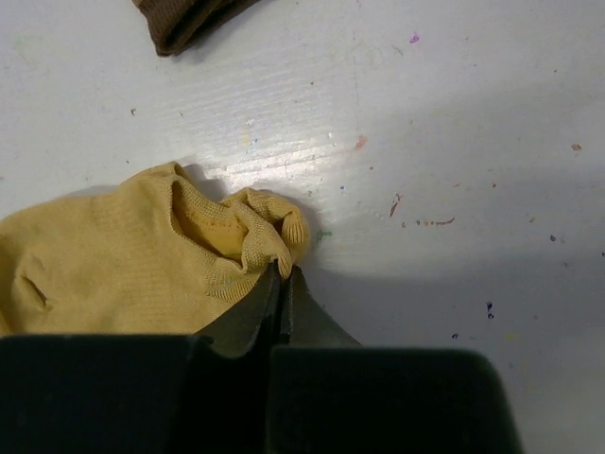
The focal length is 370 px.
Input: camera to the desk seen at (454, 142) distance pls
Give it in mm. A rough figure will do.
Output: 134
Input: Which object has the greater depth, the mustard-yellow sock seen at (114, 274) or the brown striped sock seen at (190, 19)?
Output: mustard-yellow sock
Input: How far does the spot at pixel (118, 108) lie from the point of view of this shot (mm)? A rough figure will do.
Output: 170
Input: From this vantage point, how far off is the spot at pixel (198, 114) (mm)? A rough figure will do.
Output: 160
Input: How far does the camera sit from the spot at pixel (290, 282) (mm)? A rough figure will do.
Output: 120
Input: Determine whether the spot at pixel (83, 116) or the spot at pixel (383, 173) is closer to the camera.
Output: spot at pixel (383, 173)
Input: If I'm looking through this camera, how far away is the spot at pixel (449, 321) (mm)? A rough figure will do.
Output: 141
